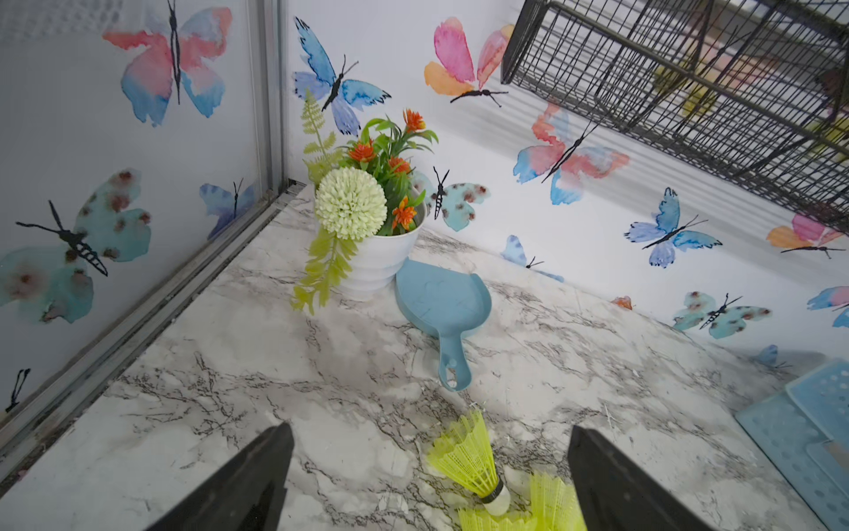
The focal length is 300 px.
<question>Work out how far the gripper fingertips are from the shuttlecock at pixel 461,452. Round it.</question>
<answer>Close to 19 cm.</answer>
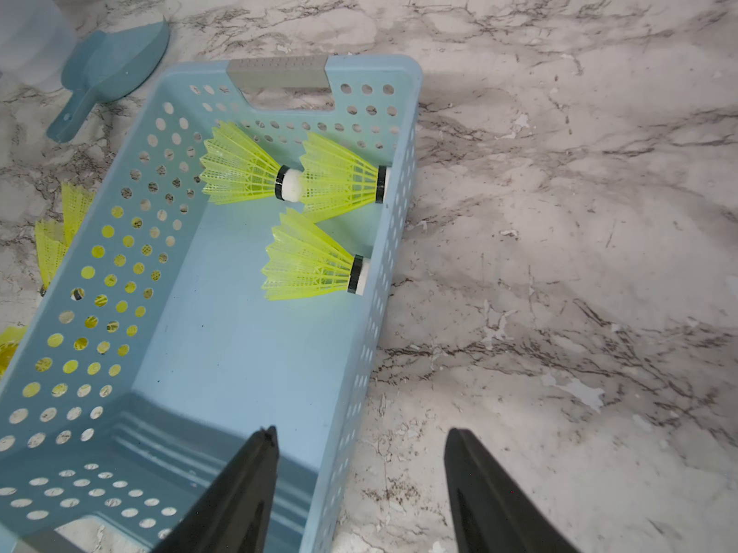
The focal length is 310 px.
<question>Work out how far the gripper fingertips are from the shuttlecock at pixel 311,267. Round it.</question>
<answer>Close to 12 cm.</answer>
